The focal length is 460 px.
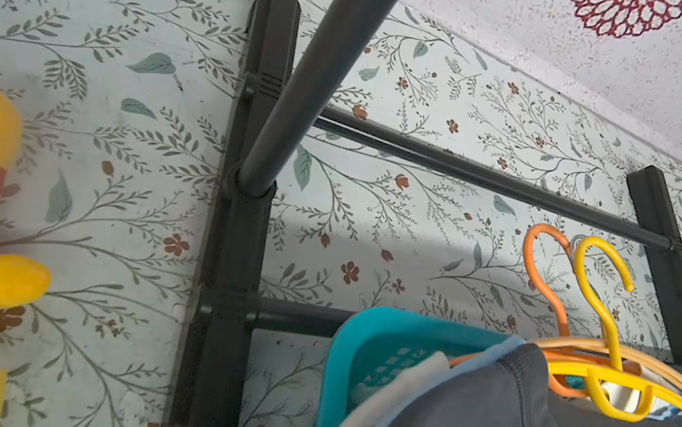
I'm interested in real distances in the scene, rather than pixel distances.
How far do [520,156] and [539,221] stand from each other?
77 millimetres

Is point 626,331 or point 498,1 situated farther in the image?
point 498,1

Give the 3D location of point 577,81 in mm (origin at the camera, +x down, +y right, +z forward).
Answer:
(-184, 350, 629)

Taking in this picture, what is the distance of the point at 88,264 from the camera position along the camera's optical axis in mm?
306

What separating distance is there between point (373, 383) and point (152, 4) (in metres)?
0.32

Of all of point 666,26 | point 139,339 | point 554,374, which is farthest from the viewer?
point 666,26

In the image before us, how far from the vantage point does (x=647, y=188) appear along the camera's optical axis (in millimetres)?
587

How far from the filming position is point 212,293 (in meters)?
0.29

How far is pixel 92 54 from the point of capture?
353 mm

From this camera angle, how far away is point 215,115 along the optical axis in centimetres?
37.2

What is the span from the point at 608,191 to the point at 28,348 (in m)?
0.59

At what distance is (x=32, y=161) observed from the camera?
0.32 meters

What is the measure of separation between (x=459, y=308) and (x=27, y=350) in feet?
0.95

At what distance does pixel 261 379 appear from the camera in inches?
12.52

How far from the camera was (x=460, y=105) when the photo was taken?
0.50m

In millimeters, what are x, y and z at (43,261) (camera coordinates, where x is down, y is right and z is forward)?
(24, -163, 299)

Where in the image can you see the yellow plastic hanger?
(608, 337)

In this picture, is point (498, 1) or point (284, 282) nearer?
point (284, 282)
